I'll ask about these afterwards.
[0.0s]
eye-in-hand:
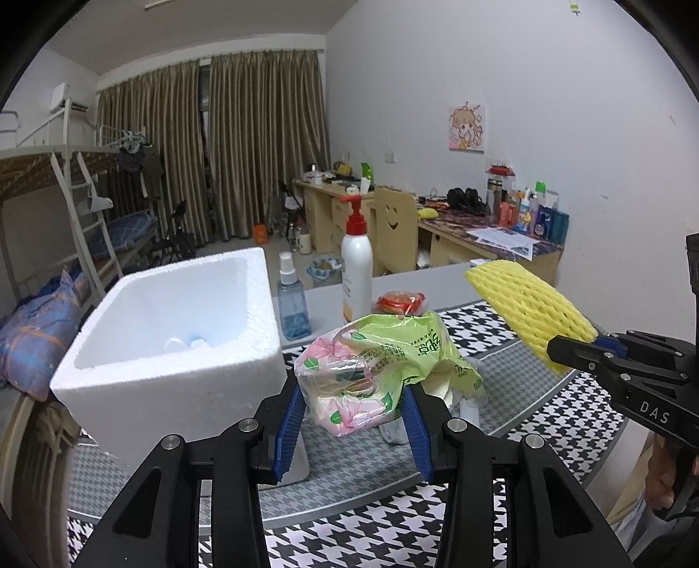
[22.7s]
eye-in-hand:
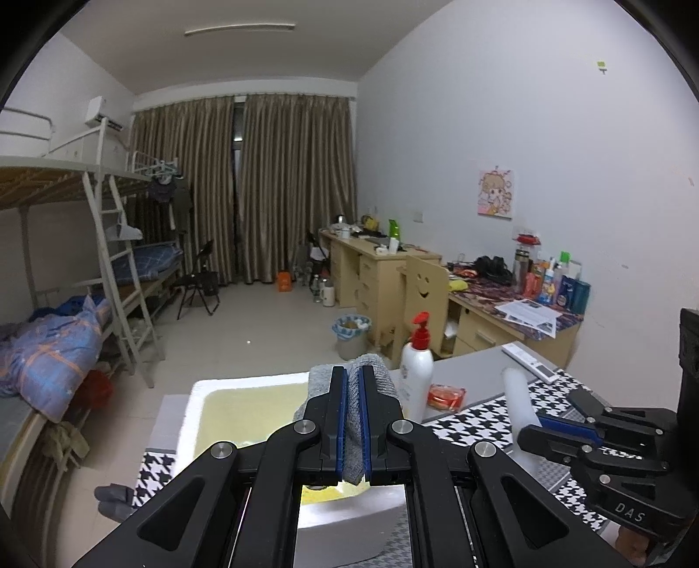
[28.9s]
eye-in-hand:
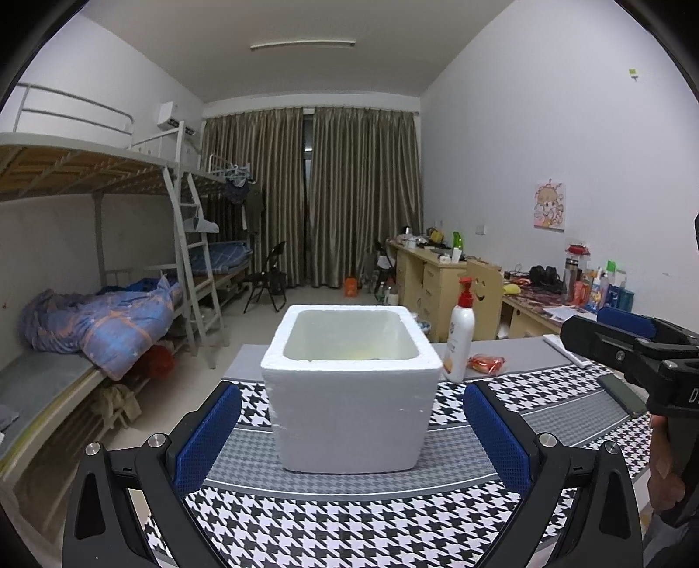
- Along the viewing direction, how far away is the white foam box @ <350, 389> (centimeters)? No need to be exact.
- 24cm
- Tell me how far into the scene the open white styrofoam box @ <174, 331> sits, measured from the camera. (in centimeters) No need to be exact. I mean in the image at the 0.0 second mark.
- 26cm
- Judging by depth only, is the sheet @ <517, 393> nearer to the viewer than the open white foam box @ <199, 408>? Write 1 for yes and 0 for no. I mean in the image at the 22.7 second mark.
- 1
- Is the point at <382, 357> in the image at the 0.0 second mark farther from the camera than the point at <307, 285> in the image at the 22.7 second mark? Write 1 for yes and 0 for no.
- 0
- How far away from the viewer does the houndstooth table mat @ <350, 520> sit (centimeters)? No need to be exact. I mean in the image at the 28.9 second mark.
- 22cm
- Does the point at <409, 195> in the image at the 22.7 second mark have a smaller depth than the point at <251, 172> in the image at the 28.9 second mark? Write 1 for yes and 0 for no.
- 1
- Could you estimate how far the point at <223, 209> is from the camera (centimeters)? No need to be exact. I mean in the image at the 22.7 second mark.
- 317cm
